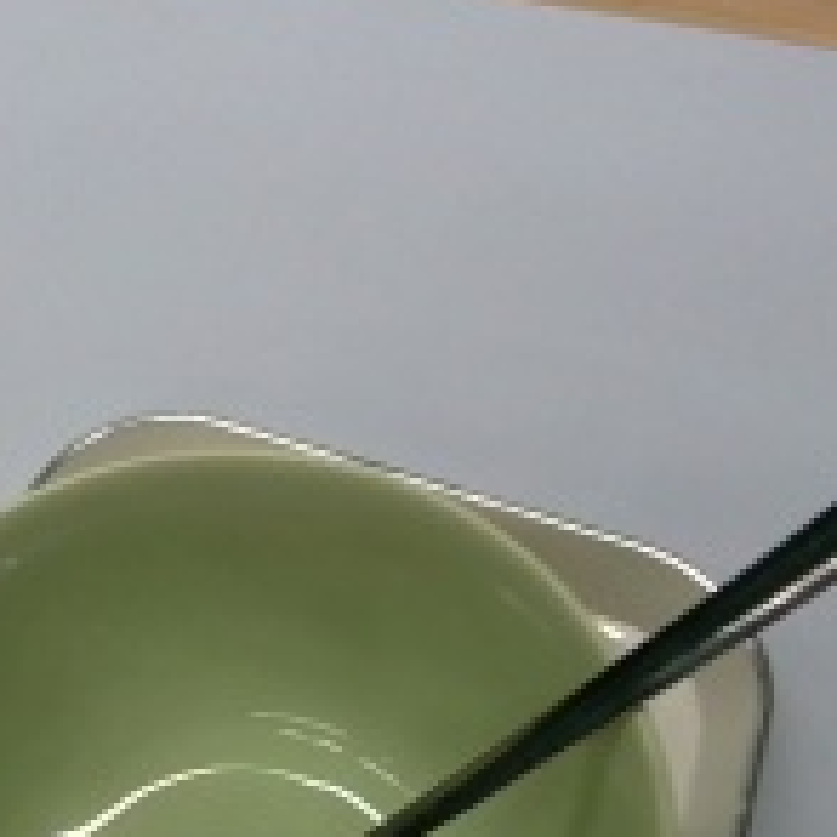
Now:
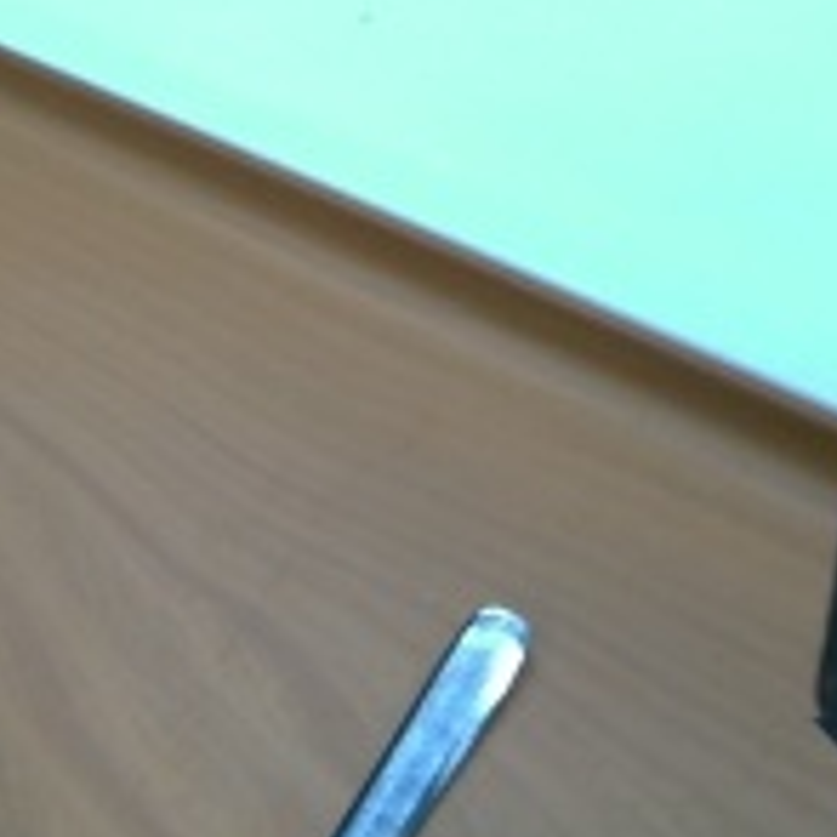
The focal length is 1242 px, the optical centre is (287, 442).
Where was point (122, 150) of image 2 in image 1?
out of view
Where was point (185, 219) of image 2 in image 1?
out of view
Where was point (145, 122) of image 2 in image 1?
out of view
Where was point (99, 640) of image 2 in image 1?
out of view
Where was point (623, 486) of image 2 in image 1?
out of view
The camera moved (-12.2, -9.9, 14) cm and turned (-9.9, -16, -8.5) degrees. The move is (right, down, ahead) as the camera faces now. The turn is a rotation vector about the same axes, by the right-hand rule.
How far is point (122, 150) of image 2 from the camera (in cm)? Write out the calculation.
Same point in image 1: out of view, so can't triangulate
Depth ≈ 25.2 cm
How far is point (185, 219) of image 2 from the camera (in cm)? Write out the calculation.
Same point in image 1: out of view, so can't triangulate
Depth ≈ 24.1 cm
